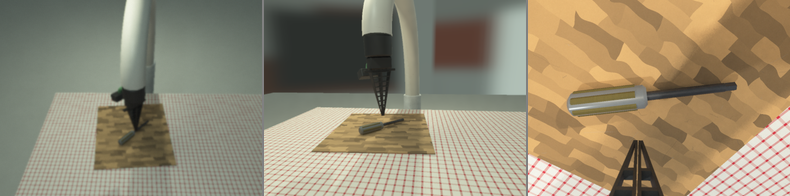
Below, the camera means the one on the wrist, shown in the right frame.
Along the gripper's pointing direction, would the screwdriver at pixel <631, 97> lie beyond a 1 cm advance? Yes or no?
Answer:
yes
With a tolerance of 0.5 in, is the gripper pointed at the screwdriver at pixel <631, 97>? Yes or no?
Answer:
no
